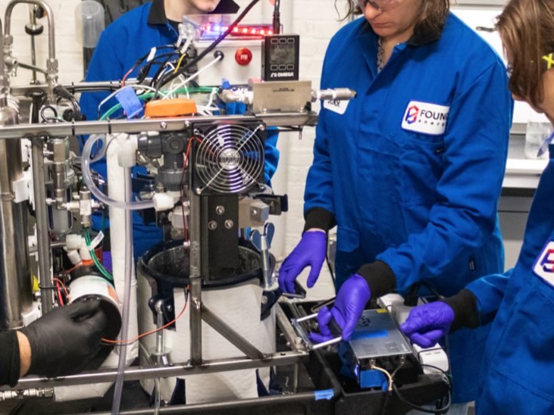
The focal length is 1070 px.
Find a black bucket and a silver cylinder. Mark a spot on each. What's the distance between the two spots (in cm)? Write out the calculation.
Black bucket: at (176, 273), depth ≈ 213.2 cm
Silver cylinder: at (4, 216), depth ≈ 197.0 cm
Gap across the image ≈ 32.8 cm
Depth gap = 213.2 - 197.0 = 16.2 cm
Total distance = √(gap across the image² + depth gap²) = √(32.8² + 16.2²) = 36.6 cm
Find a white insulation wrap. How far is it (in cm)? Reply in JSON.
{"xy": [122, 232], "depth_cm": 204.7}
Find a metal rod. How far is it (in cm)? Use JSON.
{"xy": [111, 126], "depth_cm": 188.8}
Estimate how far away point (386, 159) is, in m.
2.40
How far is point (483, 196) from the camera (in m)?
2.28
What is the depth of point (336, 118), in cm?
251.4
